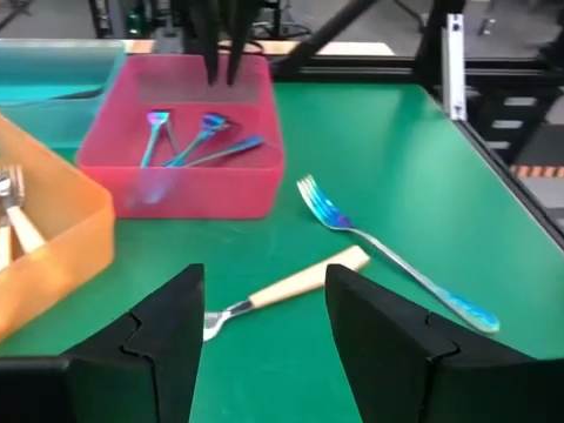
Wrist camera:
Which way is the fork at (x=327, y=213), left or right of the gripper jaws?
right
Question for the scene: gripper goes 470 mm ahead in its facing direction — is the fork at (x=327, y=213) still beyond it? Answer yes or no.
no
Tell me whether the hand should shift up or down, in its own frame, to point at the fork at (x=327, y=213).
down
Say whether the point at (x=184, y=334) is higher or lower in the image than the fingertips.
lower
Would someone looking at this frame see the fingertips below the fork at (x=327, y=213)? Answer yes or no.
yes
